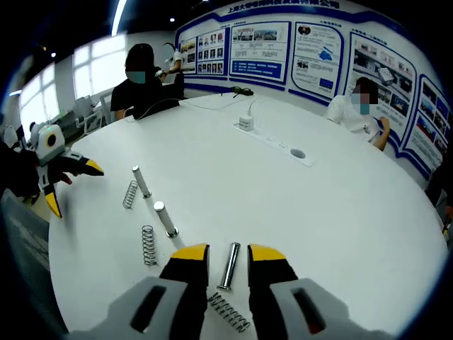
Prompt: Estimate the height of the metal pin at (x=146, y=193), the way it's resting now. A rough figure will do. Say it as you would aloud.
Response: Six centimetres

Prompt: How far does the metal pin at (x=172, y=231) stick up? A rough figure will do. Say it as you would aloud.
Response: Six centimetres

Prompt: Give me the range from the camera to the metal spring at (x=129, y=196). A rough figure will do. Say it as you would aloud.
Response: Twenty-one centimetres

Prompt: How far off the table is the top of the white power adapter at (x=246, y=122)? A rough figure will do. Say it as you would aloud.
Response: Four centimetres

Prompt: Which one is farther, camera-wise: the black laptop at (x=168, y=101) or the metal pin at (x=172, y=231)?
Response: The black laptop

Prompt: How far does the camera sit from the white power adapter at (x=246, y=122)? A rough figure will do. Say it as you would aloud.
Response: Thirty-nine centimetres

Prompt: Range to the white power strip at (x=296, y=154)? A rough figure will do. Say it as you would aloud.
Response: Thirty-three centimetres

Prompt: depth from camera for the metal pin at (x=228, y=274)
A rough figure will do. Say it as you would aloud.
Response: Thirteen centimetres

